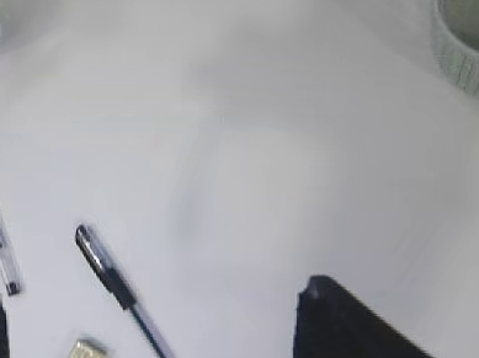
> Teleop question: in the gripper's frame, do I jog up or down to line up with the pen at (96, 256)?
Down
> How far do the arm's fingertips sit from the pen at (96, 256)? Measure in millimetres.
About 305 mm
